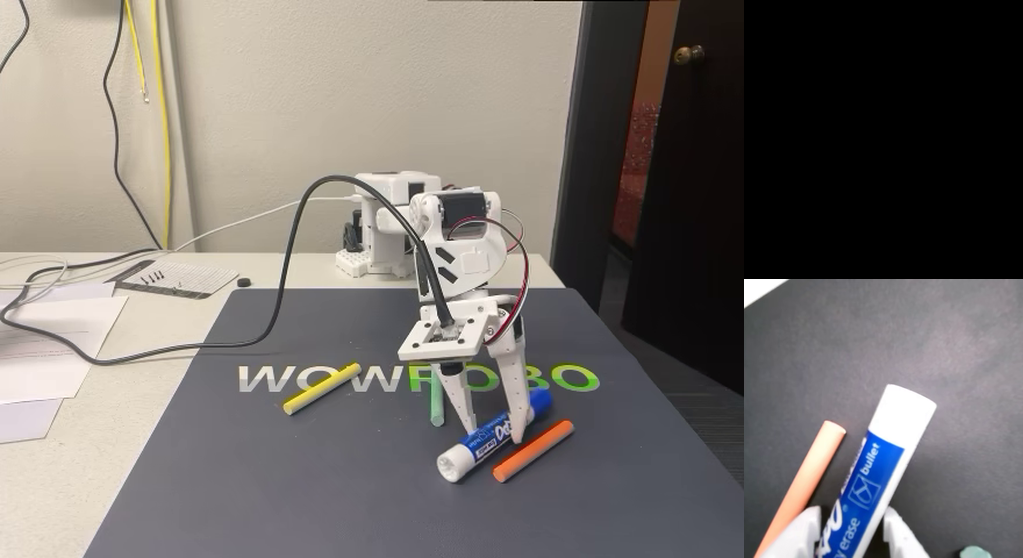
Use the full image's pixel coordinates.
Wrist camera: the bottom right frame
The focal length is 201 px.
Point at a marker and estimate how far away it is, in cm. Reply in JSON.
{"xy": [882, 453], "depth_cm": 6.1}
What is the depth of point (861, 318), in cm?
8.1
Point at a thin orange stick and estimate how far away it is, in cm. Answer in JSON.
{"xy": [803, 482], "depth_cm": 8.4}
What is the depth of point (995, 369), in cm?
7.0
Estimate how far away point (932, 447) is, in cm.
7.6
